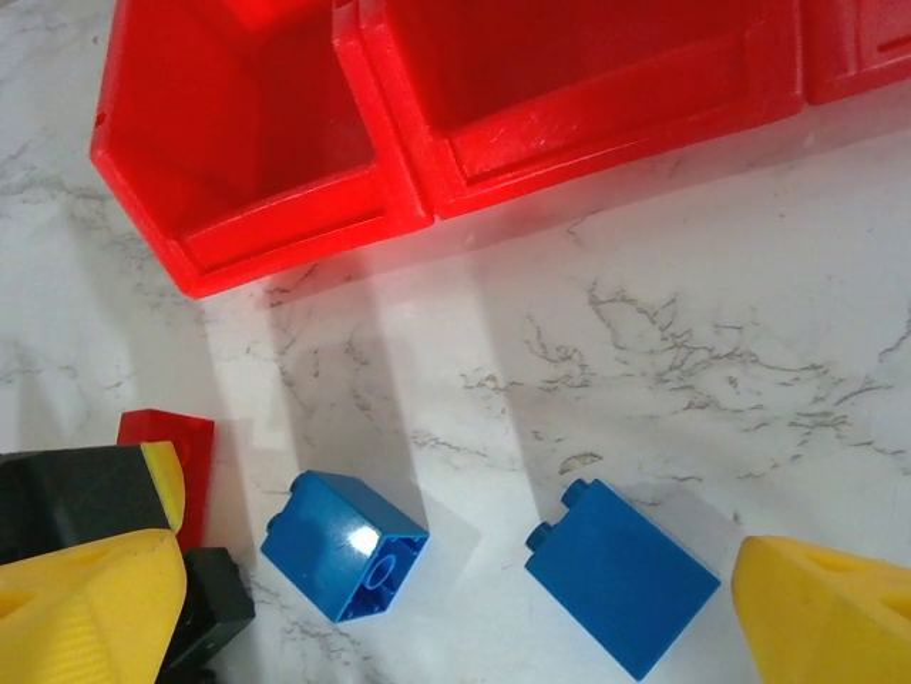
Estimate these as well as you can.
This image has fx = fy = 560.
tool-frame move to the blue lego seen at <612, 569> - 0.039 metres to the right, 0.040 metres down, 0.037 metres forward
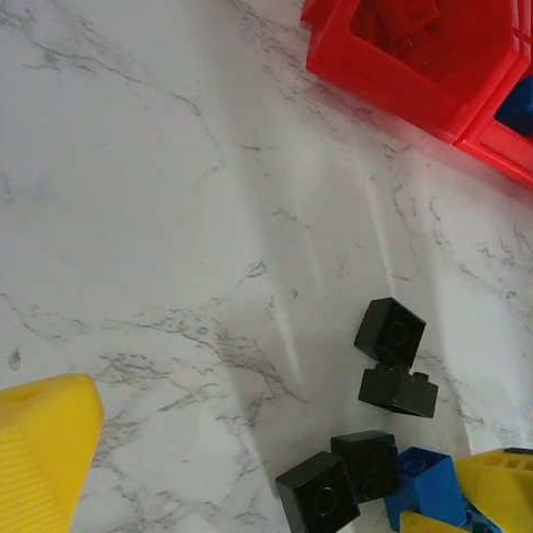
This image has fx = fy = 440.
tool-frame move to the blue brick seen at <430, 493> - 0.061 metres to the right, 0.153 metres down, 0.077 metres forward
